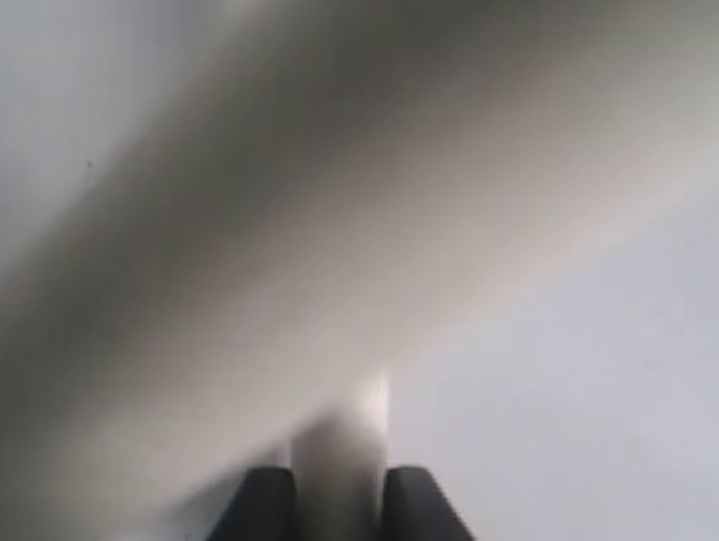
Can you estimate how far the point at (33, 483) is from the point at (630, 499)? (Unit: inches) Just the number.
3.9
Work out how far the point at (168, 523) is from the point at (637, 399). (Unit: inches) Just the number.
3.2
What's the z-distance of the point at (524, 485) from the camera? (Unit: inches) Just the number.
6.0
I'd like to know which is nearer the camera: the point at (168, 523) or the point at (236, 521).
point at (236, 521)
